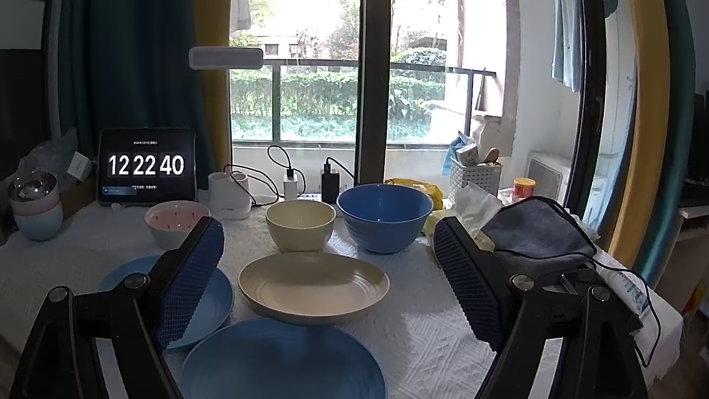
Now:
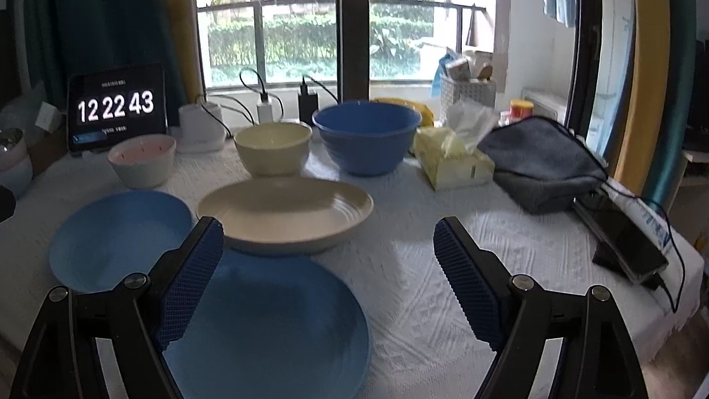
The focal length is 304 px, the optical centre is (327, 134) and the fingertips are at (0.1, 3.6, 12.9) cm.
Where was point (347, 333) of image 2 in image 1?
[366, 387]
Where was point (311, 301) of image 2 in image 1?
[336, 362]
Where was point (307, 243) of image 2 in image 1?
[333, 317]
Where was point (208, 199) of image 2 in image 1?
[244, 272]
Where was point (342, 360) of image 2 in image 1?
out of view
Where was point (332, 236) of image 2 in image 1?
[355, 312]
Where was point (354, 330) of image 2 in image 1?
[372, 385]
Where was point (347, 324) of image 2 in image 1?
[365, 380]
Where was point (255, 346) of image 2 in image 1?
[289, 396]
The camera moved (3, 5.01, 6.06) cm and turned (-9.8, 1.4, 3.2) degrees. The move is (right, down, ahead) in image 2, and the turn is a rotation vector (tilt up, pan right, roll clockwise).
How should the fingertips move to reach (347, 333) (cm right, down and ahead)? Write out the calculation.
In image 1: (366, 387)
Lens distortion: too large to triangulate
Depth by eye ≈ 19.6 cm
Right of the camera ≈ 1.5 cm
Down from the camera ≈ 15.2 cm
Offset = (right, down, depth) − fingertips = (1.5, 15.2, 19.6) − (0.1, 3.6, 12.9) = (1.4, 11.6, 6.7) cm
Would the fingertips close on that exact spot? no
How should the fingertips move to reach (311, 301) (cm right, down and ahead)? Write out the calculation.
In image 1: (336, 362)
Lens distortion: too large to triangulate
Depth by eye ≈ 22.9 cm
Right of the camera ≈ -1.4 cm
Down from the camera ≈ 14.1 cm
Offset = (right, down, depth) − fingertips = (-1.4, 14.1, 22.9) − (0.1, 3.6, 12.9) = (-1.5, 10.5, 10.0) cm
Would the fingertips close on that exact spot? no
